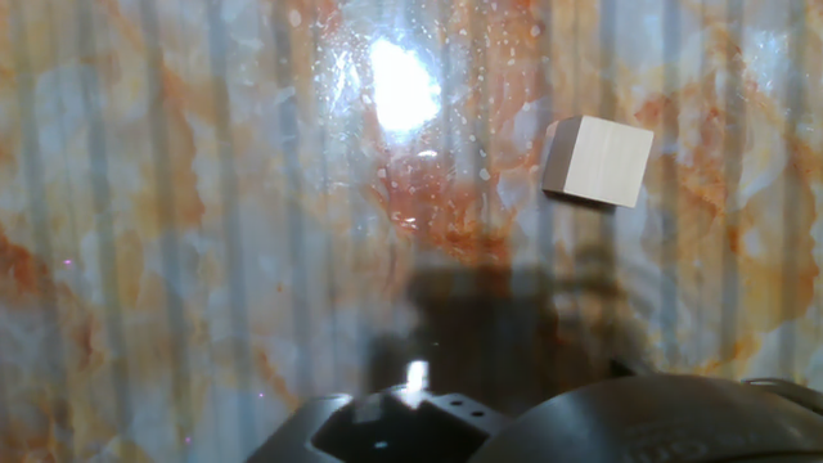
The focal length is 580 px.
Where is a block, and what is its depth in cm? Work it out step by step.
Pixel: (598, 148)
Opposite edges: (587, 199), (604, 119)
Span in the image = sqrt((604 - 587)**2 + (199 - 119)**2) = 82 px
Actual span ~ 5.1 cm
Distance from the camera = focal length * actual span / span in the image = 580 * 5.1 / 82 = 36.1 cm
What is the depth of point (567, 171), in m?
0.372
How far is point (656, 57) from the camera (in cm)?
41.2
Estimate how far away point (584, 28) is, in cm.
40.9
